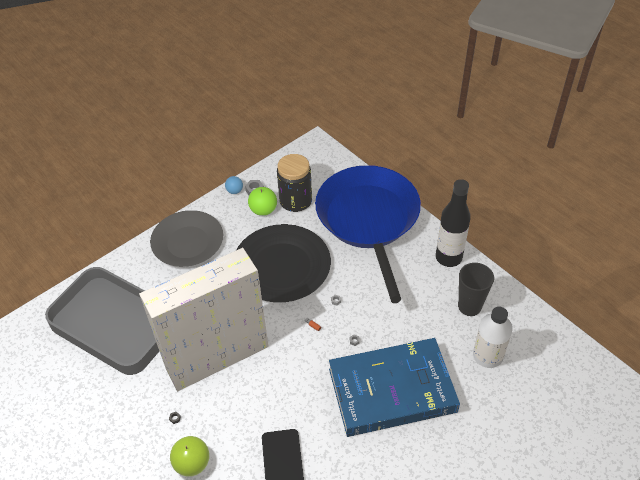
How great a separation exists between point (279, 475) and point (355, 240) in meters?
0.568

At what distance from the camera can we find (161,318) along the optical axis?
1325 millimetres

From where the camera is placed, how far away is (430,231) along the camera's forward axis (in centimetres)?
175.7

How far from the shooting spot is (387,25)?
11.661 feet

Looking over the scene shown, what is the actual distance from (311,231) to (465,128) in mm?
1554

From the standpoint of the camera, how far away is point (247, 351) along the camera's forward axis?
1.543 m

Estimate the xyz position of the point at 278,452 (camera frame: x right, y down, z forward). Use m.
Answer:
(-0.076, 0.391, 1.422)

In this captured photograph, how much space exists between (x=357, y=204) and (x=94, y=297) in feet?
2.056

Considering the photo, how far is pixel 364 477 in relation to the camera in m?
1.397

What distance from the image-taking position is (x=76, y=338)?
1555mm

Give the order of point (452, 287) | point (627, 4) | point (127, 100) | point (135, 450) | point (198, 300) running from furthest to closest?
point (627, 4) > point (127, 100) > point (452, 287) > point (135, 450) > point (198, 300)

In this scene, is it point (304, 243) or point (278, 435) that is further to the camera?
point (304, 243)

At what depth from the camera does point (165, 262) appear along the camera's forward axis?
1693mm

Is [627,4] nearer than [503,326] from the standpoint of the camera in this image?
No

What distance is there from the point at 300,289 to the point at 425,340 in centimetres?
29.2

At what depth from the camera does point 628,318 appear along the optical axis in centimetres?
252.2

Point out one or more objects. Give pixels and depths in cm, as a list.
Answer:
- pan [369, 211]: 179.4 cm
- ball [234, 185]: 181.1 cm

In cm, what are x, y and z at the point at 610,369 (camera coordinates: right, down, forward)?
(57.3, 25.6, 152.4)
